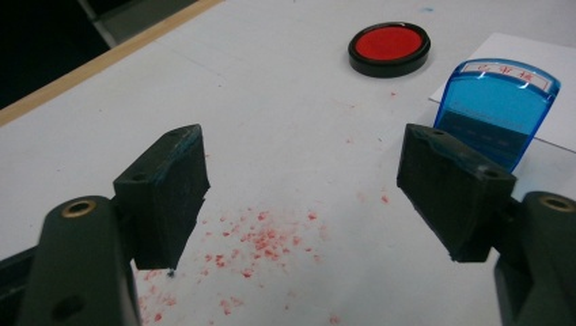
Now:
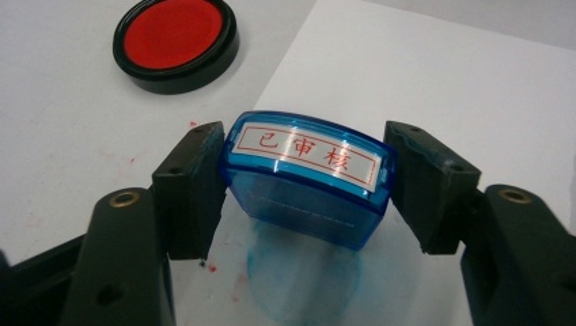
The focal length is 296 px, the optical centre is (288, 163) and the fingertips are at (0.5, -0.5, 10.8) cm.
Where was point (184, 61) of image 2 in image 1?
[394, 58]
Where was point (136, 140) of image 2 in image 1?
[355, 97]
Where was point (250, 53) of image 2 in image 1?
[435, 62]
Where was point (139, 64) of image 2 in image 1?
[364, 55]
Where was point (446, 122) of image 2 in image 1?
out of view
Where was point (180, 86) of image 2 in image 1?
[387, 72]
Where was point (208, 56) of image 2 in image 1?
[411, 57]
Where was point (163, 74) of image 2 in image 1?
[380, 62]
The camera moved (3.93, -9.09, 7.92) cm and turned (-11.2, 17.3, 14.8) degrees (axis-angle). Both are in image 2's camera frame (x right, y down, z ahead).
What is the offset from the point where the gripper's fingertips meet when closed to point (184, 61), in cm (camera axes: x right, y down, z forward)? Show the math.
Match in image 1: (394, 58)
Lens distortion: small
With the camera's turn undone = (394, 58) rotated by (11.2, -17.3, -14.8) degrees = (268, -20)
Disparity in x = 268 - 184 = 84 px
Pixels from centre = 268 - 288 = -20 px
Depth = (focal length * move right - pixels from centre * move ahead) / disparity = (296 * 3.93 - (-20) * 7.92) / 84 = (1163.28 - (-158.4)) / 84 = 1321.68 / 84 = 15.7 cm
Right of the camera = (x - centre x) * depth / focal length = (184 - 288) * 15.7 / 296 = -5.5 cm
Down from the camera = (y - centre y) * depth / focal length = (61 - 163) * 15.7 / 296 = -5.4 cm
From the fingertips = (right, down, depth) - fingertips = (-5.5, -5.4, 15.7) - (0.5, -0.5, 10.8) = (-6.0, -4.9, 4.9) cm
Is that point where the fingertips would close? no
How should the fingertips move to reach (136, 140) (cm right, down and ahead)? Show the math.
Match in image 1: (355, 97)
Lens distortion: small
With the camera's turn undone = (355, 97) rotated by (11.2, -17.3, -14.8) degrees = (239, 30)
Disparity in y = 30 - 140 = -110 px
Pixels from centre = 30 - 163 = -133 px
Depth = (focal length * move down - pixels from centre * move ahead) / disparity = (296 * (-9.09) - (-133) * 7.92) / (-110) = (-2690.64 - (-1053.36)) / (-110) = -1637.28 / (-110) = 14.9 cm
Right of the camera = (x - centre x) * depth / focal length = (136 - 288) * 14.9 / 296 = -7.7 cm
Down from the camera = (y - centre y) * depth / focal length = (140 - 163) * 14.9 / 296 = -1.2 cm
From the fingertips = (right, down, depth) - fingertips = (-7.7, -1.2, 14.9) - (0.5, -0.5, 10.8) = (-8.2, -0.7, 4.1) cm
Is that point where the fingertips would close? no
